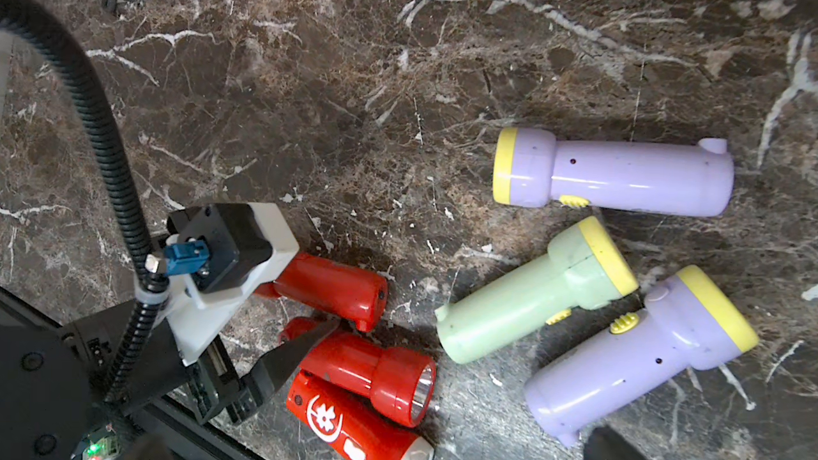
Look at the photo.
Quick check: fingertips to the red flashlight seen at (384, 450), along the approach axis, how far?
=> 0.132 meters.
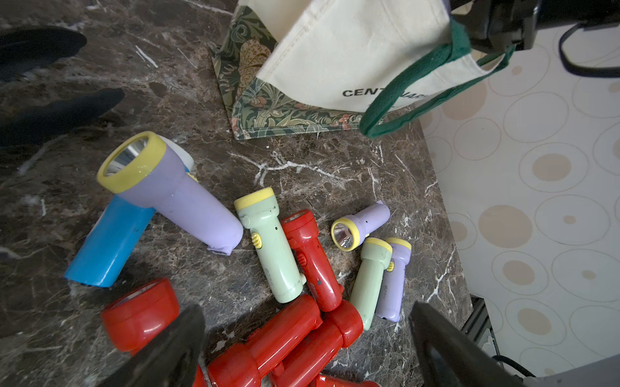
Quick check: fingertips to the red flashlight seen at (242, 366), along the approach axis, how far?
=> 0.044 meters.
